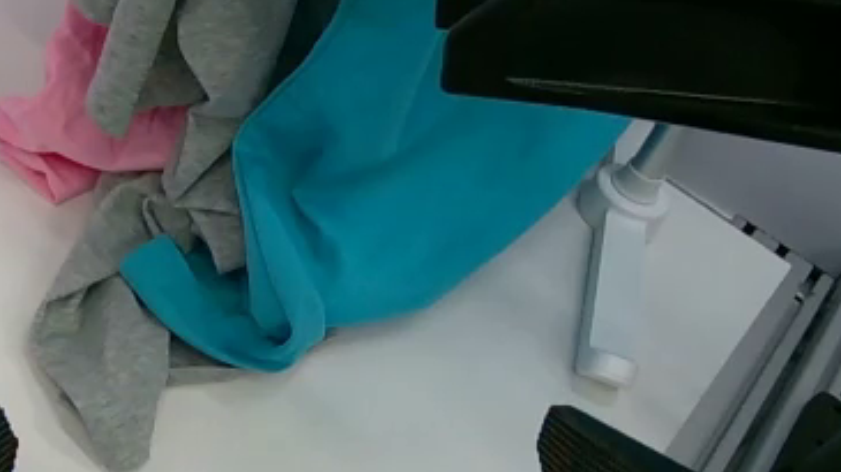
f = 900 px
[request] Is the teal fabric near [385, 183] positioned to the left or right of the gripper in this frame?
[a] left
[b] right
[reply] b
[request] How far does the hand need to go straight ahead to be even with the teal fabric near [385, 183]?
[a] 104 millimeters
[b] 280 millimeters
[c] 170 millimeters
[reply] b
